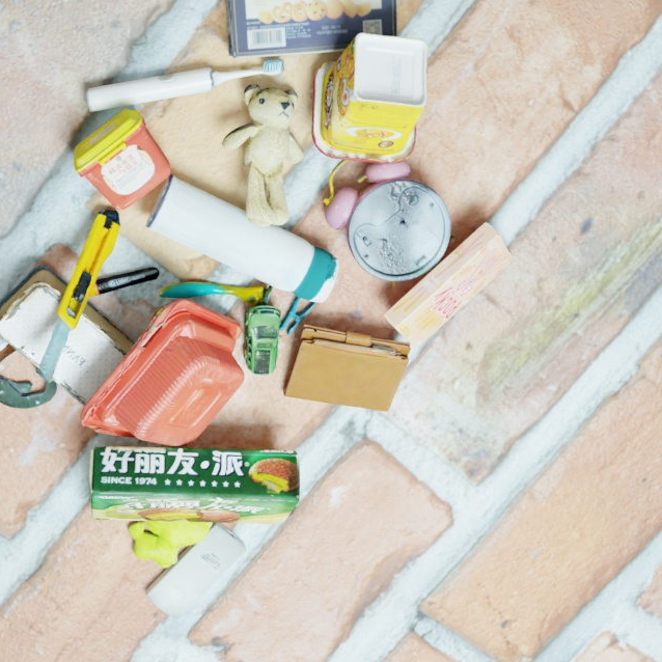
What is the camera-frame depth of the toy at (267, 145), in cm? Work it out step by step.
Opposite edges: (287, 89), (255, 224)
Actual size parallel to the image plane ≈ 15.3 cm
Size in pixels = √((287 − 255)² + (224 − 89)²) = 139 px
Focal length ≈ 950 px
Depth = focal length × actual size / size in pixels = 950 × 15.3 / 139 = 104.6 cm
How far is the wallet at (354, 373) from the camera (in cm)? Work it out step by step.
Opposite edges: (293, 360), (401, 378)
Actual size parallel to the image plane ≈ 13.1 cm
Size in pixels = √((401 − 293)² + (378 − 360)²) = 109 px
Depth = focal length × actual size / size in pixels = 950 × 13.1 / 109 = 114.2 cm
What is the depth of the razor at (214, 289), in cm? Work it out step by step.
Opposite edges: (161, 289), (268, 296)
Actual size parallel to the image plane ≈ 12.5 cm
Size in pixels = √((268 − 161)² + (296 − 289)²) = 107 px
Depth = focal length × actual size / size in pixels = 950 × 12.5 / 107 = 111.0 cm
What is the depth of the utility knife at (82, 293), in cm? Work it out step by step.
Opposite edges: (115, 210), (42, 377)
Actual size parallel to the image plane ≈ 20.0 cm
Size in pixels = √((115 − 42)² + (377 − 210)²) = 182 px
Depth = focal length × actual size / size in pixels = 950 × 20.0 / 182 = 104.4 cm
